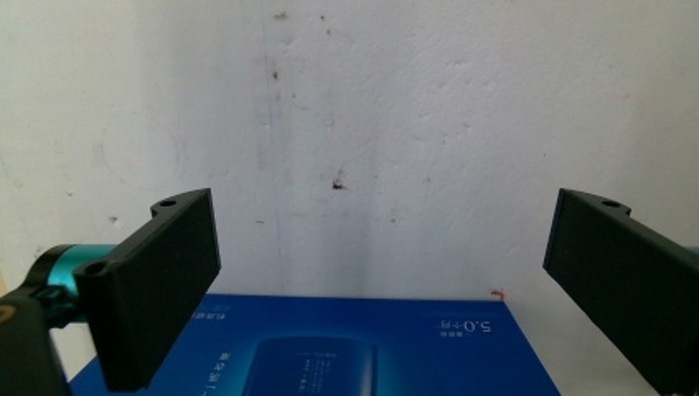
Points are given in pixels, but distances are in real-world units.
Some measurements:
Calculate the distance from the spot at <200, 88> to the spot at <424, 38>.
Answer: I'd say 13.3 centimeters.
Calculate the distance from the spot at <345, 200> to the spot at <680, 96>.
Answer: I'd say 20.4 centimeters.
Calculate the distance from the spot at <482, 141> to the spot at <266, 53>.
Answer: I'd say 13.7 centimeters.
How far is the spot at <482, 141> from where the picture was taken?
Answer: 21.6 centimeters from the camera.
Tell me if the spot at <460, 254> is beyond 10 centimeters from the camera.
Answer: yes
Report the depth value at the spot at <345, 200>.
Answer: Somewhere near 22.9 centimeters.
Estimate the distance between the camera and the spot at <266, 53>.
Answer: Somewhere near 20.4 centimeters.
Please tell me the depth of the spot at <424, 38> as seen from the camera.
Answer: I'd say 20.0 centimeters.
